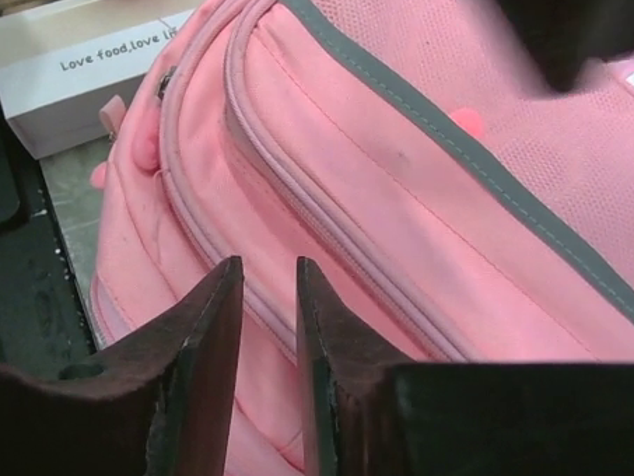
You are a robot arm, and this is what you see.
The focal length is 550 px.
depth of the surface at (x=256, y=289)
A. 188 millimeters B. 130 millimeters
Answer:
A
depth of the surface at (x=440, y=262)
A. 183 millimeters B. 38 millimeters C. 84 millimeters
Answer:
A
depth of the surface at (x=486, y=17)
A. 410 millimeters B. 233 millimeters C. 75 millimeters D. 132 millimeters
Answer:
B
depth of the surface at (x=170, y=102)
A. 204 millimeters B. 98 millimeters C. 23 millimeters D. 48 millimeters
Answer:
A
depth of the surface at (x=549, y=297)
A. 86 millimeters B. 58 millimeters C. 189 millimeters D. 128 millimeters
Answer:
C
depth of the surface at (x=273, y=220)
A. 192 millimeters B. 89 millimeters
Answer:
A
